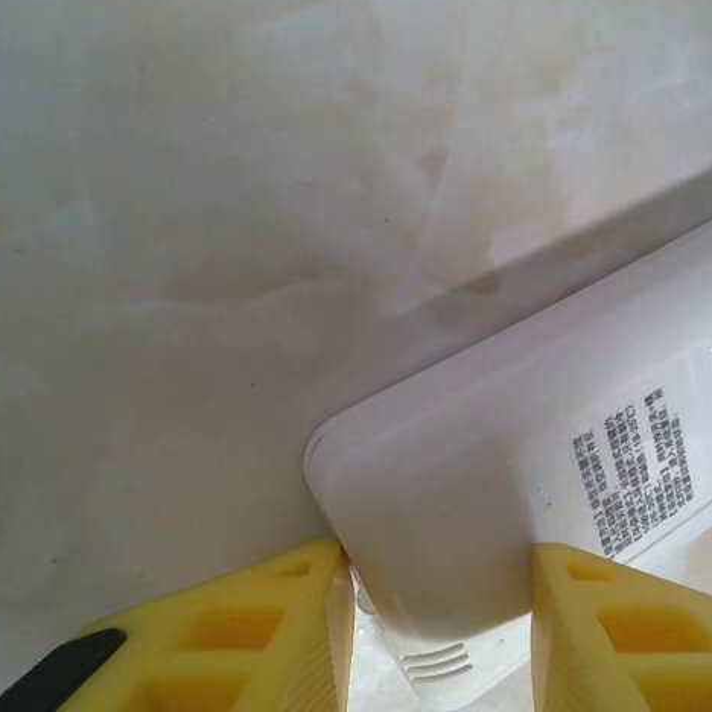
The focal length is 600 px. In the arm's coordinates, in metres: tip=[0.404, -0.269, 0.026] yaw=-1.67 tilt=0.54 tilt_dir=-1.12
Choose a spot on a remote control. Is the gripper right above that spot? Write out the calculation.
Remote control: pixel (598, 423)
Where the gripper would land: (440, 570)
Gap right in the image ≈ 0.023 m
Gap up in the image ≈ 0.023 m
Image right, in the arm's axes = (cos(yaw), sin(yaw)) = (cos(-1.67), sin(-1.67)) = (-0.099, -0.995)
Image up, in the arm's axes = (-sin(yaw), cos(yaw)) = (0.995, -0.099)
Move = gap right × image right + gap up × image up = 0.023 × (-0.099, -0.995) + 0.023 × (0.995, -0.099) = (0.021, -0.025) m
Target = tip + move = (0.404, -0.269) + (0.021, -0.025) = (0.425, -0.294) m
Distance to move = √(0.021² + (-0.025)²) = 0.033 m
Lined up (within 0.02 m)? 0.033 ≥ 0.02, so no
